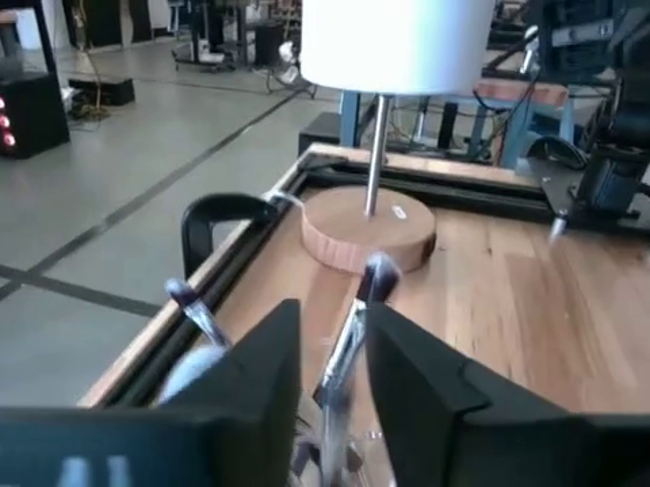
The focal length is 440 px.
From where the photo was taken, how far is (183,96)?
442.2 centimetres

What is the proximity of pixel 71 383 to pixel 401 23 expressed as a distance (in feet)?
4.57

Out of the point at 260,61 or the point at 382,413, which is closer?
the point at 382,413

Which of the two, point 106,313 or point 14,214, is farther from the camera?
point 14,214

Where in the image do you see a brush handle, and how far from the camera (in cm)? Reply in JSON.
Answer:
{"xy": [341, 355], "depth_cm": 22.1}

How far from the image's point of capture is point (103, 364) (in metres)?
1.35

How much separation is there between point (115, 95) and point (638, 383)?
433.0 centimetres

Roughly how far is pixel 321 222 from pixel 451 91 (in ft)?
0.57

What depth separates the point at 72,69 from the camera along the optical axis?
397.5 cm

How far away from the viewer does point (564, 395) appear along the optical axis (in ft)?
1.04

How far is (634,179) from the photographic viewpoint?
1.650 ft

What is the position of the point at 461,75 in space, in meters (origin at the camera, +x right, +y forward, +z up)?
(0.107, 0.354, 0.133)

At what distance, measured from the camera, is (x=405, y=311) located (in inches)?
15.17

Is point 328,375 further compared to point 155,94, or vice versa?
point 155,94

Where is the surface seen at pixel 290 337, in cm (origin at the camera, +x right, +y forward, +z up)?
(-0.7, 8.2, -1.8)

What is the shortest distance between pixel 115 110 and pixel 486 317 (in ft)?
13.98

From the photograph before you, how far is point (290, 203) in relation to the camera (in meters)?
0.53

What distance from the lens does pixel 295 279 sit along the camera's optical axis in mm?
415
